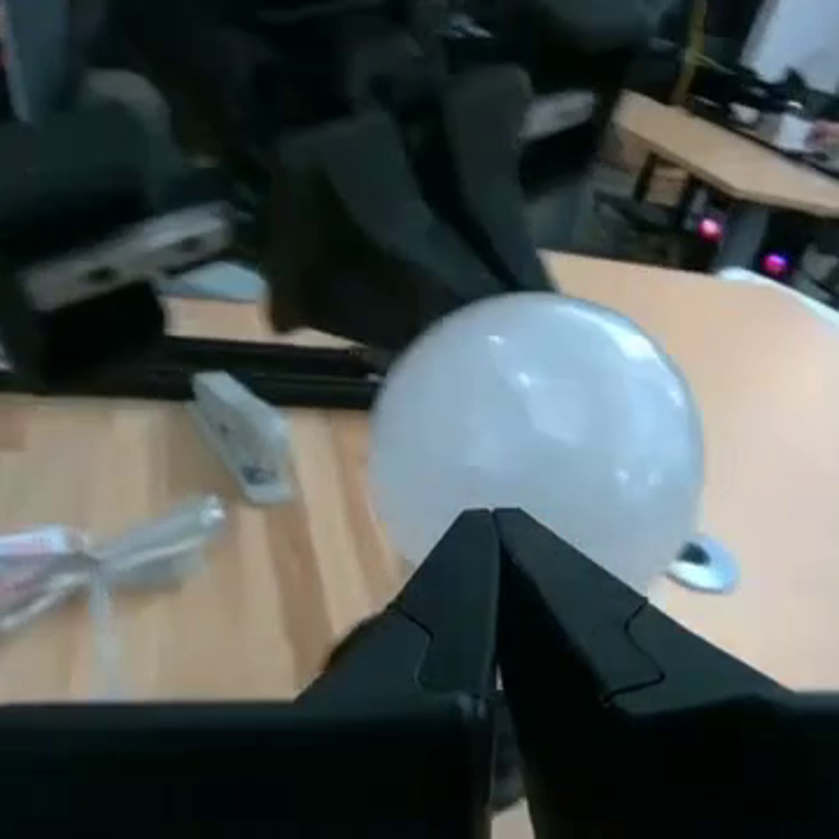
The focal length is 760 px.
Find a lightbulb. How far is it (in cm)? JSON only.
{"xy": [532, 418], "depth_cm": 11.6}
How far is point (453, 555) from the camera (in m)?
0.088
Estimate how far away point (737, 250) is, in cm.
256.5
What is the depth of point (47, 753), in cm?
3.4
